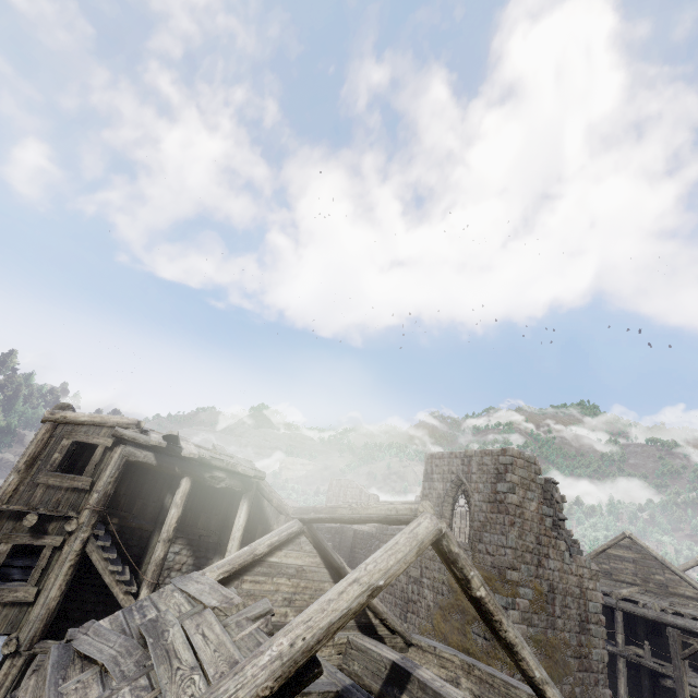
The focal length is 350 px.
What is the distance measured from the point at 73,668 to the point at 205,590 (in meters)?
1.93

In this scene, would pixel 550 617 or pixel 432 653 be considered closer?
pixel 432 653

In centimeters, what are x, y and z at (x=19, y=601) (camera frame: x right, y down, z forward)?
(-863, 661, 913)

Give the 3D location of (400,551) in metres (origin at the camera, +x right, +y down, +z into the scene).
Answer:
(0.79, 3.09, 5.33)

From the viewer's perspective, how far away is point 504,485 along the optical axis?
15359 mm

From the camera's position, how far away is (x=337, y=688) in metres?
6.25

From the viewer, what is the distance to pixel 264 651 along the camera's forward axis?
3.92m

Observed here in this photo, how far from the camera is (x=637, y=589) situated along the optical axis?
21.2 metres

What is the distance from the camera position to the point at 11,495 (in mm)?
9672

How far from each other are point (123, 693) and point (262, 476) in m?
8.76

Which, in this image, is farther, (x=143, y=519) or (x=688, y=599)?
(x=688, y=599)

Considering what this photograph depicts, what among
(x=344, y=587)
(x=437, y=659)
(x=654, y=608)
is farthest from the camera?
(x=654, y=608)

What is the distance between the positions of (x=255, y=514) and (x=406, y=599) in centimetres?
1104

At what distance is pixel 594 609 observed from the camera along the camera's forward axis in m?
15.3

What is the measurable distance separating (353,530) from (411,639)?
30.9 meters

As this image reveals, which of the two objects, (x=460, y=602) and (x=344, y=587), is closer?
(x=344, y=587)

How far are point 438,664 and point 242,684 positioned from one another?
27.8ft

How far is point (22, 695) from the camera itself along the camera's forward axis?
17.4ft

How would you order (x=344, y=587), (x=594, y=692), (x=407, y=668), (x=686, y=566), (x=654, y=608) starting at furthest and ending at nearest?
1. (x=686, y=566)
2. (x=654, y=608)
3. (x=594, y=692)
4. (x=407, y=668)
5. (x=344, y=587)

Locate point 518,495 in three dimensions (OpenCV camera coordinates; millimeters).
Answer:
(7407, 6406, 15242)

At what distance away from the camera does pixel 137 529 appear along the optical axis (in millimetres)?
12578

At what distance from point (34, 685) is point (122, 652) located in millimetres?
1743

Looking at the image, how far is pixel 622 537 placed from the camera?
75.7ft
